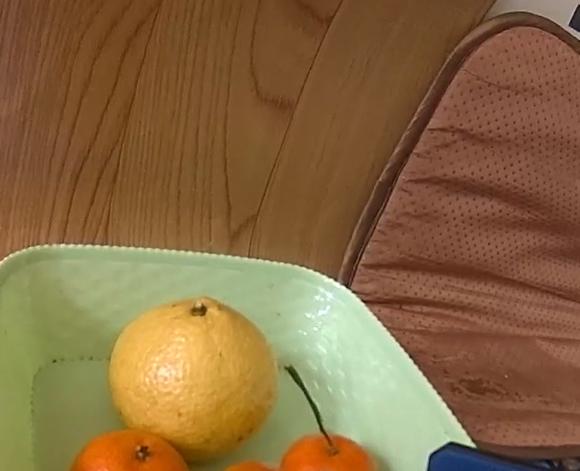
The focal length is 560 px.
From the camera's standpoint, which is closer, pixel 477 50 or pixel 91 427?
pixel 91 427

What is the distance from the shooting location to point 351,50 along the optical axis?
0.300m

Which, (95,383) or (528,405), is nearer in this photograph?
(95,383)

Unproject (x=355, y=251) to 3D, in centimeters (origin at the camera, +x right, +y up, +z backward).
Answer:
(4.2, -1.0, -36.4)

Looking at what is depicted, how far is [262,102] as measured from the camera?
30.2cm

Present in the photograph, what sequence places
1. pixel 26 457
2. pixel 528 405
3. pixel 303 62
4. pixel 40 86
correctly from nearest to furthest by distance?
pixel 26 457 → pixel 40 86 → pixel 303 62 → pixel 528 405

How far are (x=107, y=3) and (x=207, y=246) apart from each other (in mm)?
159

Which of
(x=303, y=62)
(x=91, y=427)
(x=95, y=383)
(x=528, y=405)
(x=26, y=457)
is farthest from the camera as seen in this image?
(x=528, y=405)

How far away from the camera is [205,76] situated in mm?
283

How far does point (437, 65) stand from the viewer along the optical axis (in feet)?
1.054

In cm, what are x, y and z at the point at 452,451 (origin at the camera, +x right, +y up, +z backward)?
(5.6, -7.0, -17.3)

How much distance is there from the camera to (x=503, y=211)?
38.0 cm

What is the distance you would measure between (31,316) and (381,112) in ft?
0.738

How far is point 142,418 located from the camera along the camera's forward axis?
0.185m

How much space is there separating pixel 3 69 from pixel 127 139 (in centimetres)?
7.8

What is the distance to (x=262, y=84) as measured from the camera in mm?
296

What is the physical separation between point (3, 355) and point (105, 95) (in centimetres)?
14.6

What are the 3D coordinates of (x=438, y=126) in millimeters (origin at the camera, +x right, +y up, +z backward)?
(89, 69, -331)

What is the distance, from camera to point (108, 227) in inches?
12.22

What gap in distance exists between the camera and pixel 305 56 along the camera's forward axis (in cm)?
29.4

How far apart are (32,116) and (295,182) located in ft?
0.511

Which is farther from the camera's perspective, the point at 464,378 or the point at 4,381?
the point at 464,378

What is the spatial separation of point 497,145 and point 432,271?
0.333 ft
